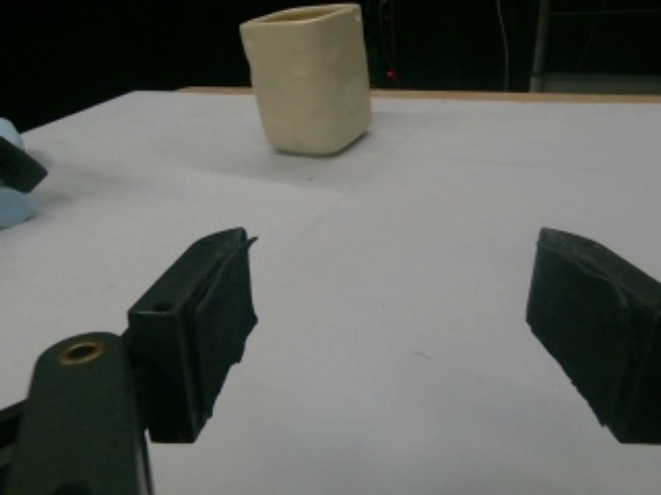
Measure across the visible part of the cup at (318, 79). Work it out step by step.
Physical span ≈ 9.5 cm
Opposite edges: (253, 88), (366, 74)
Span in the image = √((366 − 253)² + (88 − 74)²) = 114 px
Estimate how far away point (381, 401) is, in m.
0.173
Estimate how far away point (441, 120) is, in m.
0.429
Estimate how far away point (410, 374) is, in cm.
18.2
